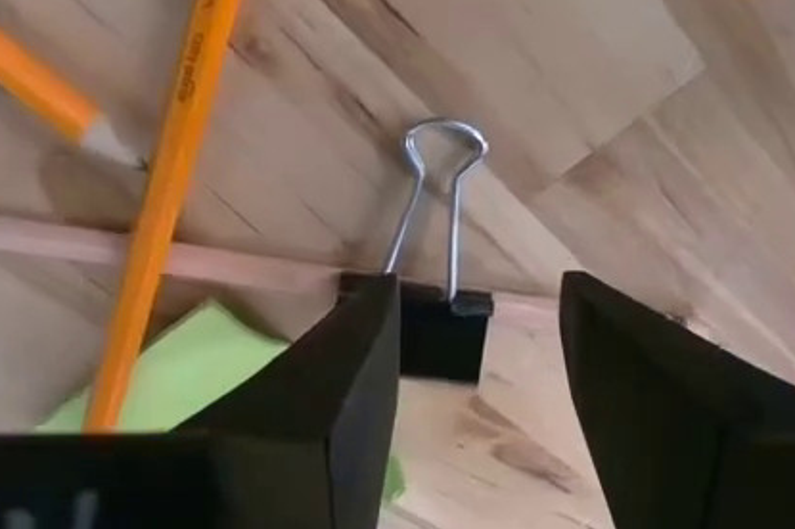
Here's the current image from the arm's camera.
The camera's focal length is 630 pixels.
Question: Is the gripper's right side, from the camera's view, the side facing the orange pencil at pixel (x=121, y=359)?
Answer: No

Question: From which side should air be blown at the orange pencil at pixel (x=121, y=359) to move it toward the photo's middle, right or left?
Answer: Left

